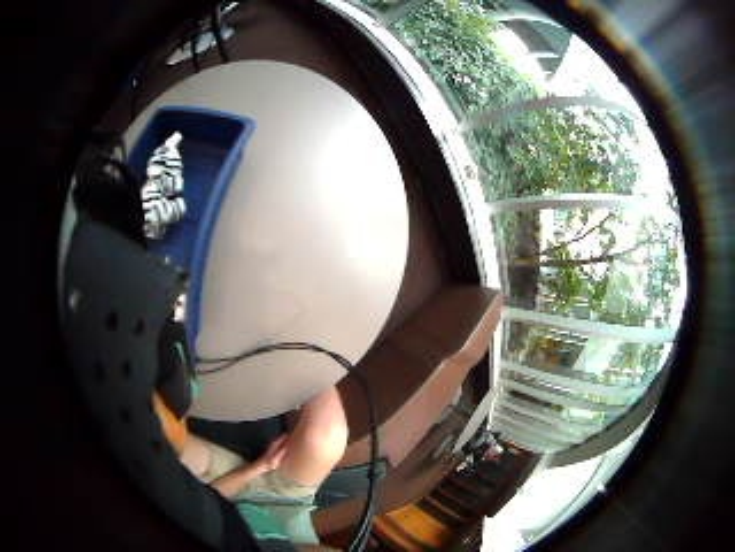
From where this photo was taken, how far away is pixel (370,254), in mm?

421 mm

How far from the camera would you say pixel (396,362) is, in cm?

83.6 cm

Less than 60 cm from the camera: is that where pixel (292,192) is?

Yes

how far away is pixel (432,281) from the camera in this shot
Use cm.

125.9 cm

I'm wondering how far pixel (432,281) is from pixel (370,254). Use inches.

38.0 in

